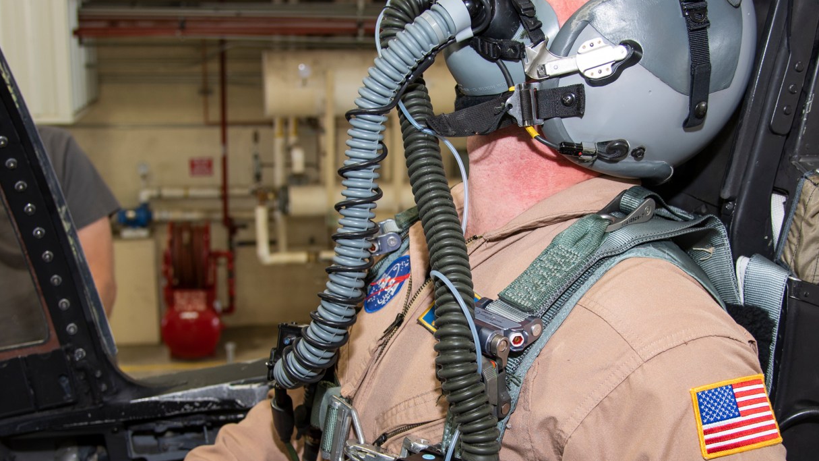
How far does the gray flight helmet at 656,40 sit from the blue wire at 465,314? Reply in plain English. From the blue wire at 465,314 to the gray flight helmet at 656,40 it is 32.9 cm.
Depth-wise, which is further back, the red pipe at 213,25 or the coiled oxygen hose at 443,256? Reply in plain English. Between the red pipe at 213,25 and the coiled oxygen hose at 443,256, the object deeper in the scene is the red pipe.
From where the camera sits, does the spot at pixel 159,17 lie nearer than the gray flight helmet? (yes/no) no
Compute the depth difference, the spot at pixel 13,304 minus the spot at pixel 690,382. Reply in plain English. Behind the spot at pixel 690,382, at a greater camera distance, sits the spot at pixel 13,304, by 115.1 cm.
